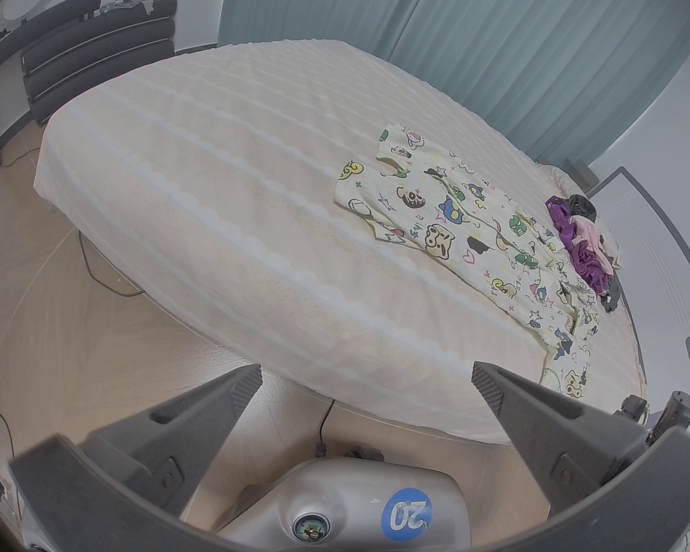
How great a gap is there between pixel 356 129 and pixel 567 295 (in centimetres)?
51.7

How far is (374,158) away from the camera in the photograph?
32.9cm

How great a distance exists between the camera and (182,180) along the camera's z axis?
20.0cm

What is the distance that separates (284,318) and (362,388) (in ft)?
0.406

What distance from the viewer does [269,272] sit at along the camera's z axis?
195mm

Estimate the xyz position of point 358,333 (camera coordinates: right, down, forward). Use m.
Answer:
(0.012, 0.053, 0.203)

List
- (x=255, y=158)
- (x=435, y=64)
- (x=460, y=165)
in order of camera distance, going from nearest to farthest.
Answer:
1. (x=255, y=158)
2. (x=460, y=165)
3. (x=435, y=64)

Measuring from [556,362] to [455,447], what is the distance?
0.448 metres

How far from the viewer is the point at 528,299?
0.927 ft

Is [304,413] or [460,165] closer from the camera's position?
[460,165]

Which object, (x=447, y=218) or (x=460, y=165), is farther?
(x=460, y=165)

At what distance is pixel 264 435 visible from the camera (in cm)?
42.5

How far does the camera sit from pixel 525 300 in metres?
0.280

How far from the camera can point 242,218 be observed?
0.205 metres

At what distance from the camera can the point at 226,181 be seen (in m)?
0.217

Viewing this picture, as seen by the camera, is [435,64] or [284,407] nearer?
[284,407]

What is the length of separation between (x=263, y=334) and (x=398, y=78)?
1100mm

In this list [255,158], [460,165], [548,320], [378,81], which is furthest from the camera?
[378,81]

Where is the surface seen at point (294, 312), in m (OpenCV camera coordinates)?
(-0.046, 0.033, 0.200)

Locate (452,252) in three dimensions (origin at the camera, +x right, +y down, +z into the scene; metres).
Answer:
(0.135, -0.028, 0.258)

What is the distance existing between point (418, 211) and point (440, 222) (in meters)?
0.037

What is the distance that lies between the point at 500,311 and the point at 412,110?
0.611 meters

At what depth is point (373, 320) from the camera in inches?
8.11
